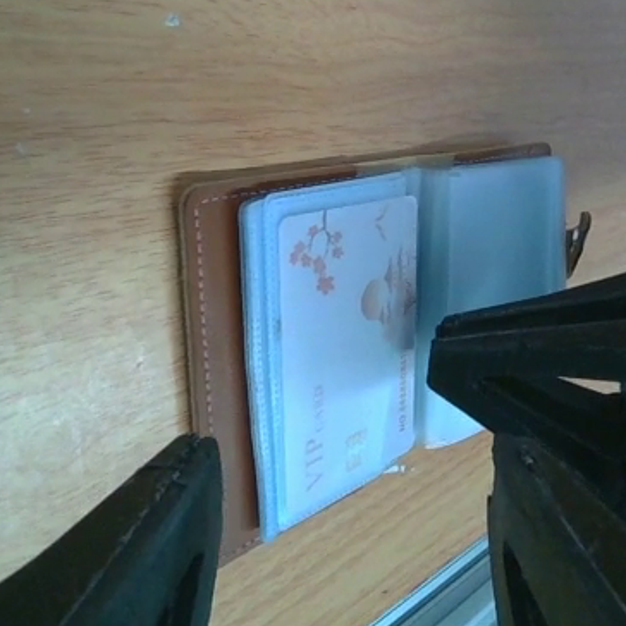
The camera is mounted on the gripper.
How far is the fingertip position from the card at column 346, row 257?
95 mm
